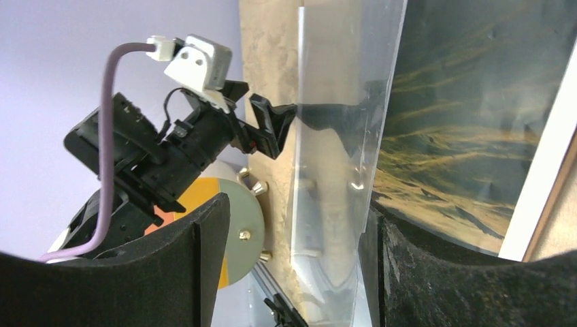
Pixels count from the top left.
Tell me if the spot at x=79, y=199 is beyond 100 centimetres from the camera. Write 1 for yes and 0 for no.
0
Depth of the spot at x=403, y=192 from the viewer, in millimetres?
Depth: 260 millimetres.
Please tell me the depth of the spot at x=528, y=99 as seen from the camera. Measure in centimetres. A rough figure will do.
Roughly 17 centimetres.
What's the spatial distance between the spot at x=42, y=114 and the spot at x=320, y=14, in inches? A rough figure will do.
Just about 20 inches.
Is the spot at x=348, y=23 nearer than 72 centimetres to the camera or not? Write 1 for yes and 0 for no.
1
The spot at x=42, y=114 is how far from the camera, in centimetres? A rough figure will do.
Estimated at 51 centimetres.
